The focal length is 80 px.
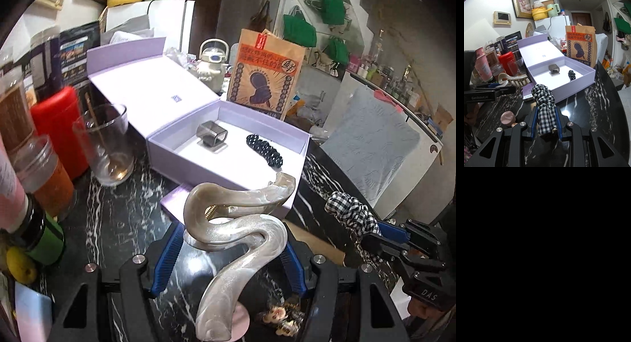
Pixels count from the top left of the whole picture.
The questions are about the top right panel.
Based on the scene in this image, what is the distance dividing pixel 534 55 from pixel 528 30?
1.628 feet

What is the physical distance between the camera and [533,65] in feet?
1.279

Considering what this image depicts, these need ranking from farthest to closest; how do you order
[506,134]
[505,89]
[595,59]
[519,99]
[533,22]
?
[533,22] > [595,59] > [519,99] > [505,89] > [506,134]

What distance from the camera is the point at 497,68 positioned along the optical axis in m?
0.360

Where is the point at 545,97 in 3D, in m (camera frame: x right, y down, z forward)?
(-0.003, 0.023, 0.128)

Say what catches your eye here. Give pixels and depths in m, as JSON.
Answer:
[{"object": "box", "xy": [574, 88], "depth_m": 0.253}, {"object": "lilac card", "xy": [528, 92], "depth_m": 0.292}, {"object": "brown paper bag", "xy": [580, 46], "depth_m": 0.344}, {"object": "pink round compact", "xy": [508, 117], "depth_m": 0.203}, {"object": "black-and-white checked fabric hair clip", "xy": [544, 99], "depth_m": 0.124}]

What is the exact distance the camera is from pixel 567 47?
1.299 ft

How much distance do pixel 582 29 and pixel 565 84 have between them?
28.3cm

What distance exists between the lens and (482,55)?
0.258m

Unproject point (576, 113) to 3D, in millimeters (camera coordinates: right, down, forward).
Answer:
(84, 86, 204)

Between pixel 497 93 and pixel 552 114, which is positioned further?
pixel 497 93

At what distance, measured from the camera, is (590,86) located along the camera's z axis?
28.2 cm

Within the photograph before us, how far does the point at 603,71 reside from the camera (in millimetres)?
354

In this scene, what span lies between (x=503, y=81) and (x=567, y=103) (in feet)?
0.664

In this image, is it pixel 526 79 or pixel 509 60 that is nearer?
pixel 526 79

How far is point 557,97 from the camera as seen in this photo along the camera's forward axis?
0.238 m

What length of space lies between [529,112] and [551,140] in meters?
0.113

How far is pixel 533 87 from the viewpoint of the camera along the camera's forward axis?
14.6 cm
